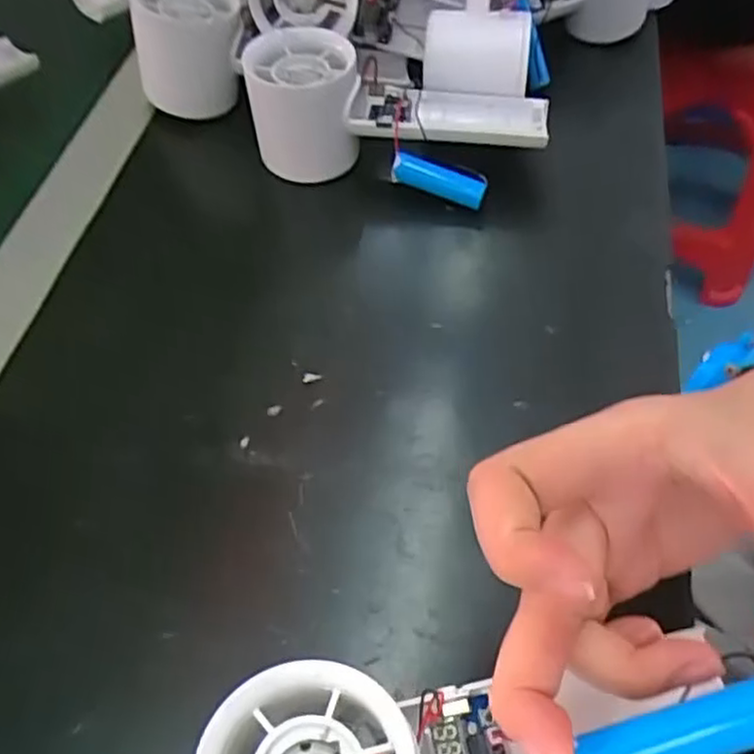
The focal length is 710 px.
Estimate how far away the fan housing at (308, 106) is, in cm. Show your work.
Edges: (300, 27), (300, 184)
Actual size ≈ 8.3 cm
Size in the image = 184 − 27 = 157 px
Depth = focal length × actual size ÷ size in the image = 710 × 8.3 ÷ 157 = 37.5 cm
